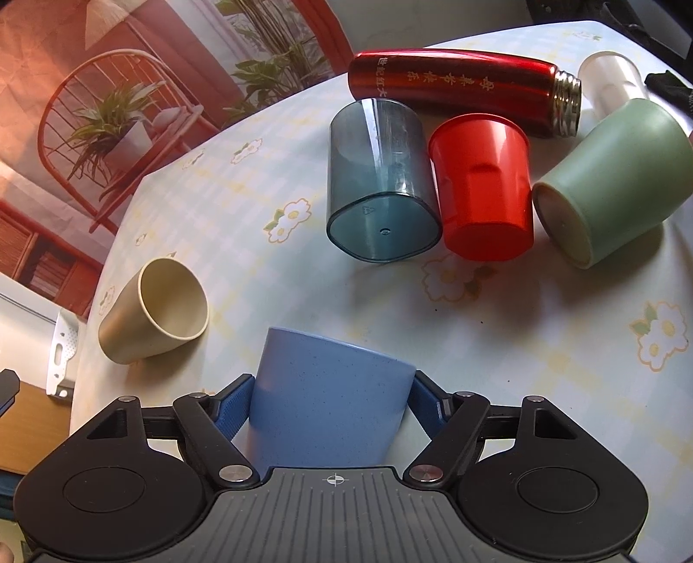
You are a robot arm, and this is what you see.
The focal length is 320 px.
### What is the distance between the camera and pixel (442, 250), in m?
It's about 0.19 m away.

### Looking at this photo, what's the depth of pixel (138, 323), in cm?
Approximately 21 cm.

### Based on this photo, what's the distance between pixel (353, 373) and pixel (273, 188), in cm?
Roughly 24 cm.

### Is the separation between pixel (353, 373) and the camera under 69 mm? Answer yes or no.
No

